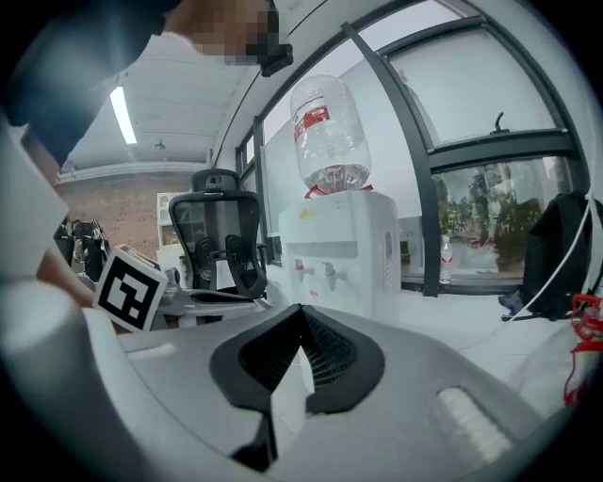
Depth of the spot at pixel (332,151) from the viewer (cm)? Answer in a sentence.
The depth is 33.6 cm.
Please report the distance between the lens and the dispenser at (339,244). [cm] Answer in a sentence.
I'd estimate 28.9 cm.
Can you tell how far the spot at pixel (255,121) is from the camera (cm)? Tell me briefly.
Looks like 163.7 cm.
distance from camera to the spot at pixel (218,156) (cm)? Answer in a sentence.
It's roughly 241.3 cm from the lens.
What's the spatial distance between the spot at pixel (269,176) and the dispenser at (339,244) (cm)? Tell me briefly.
Looks like 161.1 cm.
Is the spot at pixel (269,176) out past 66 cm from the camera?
Yep.
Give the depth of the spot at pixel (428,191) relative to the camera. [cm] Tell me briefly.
Around 49.9 cm.
